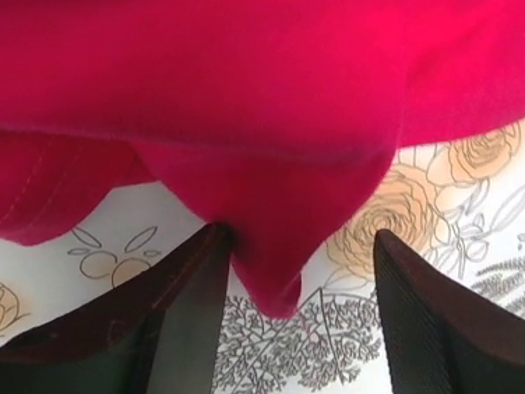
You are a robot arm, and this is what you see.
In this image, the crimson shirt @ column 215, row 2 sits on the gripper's left.
